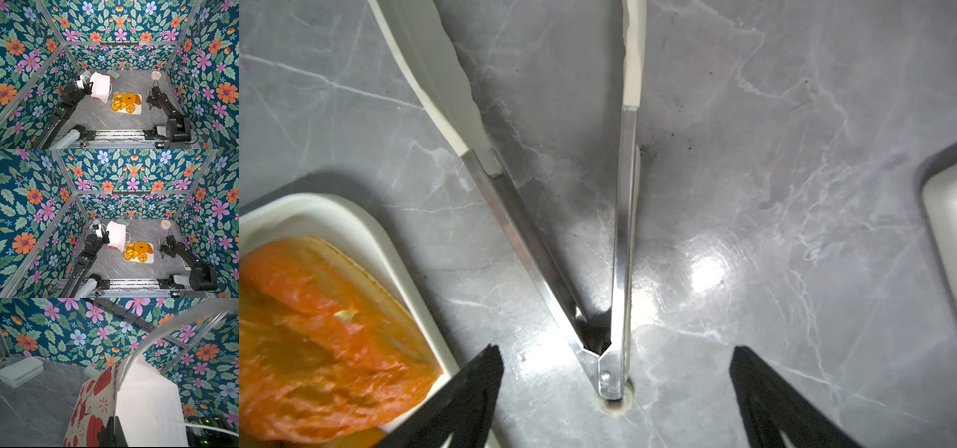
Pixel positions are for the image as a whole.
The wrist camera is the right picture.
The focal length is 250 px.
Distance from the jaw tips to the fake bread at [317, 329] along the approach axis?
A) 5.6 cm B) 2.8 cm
B) 2.8 cm
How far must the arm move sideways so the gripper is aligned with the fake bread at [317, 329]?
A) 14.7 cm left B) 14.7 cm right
A) 14.7 cm left
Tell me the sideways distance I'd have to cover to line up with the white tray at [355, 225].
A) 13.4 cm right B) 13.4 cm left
B) 13.4 cm left
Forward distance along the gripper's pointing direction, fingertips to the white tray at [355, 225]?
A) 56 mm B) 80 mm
A) 56 mm
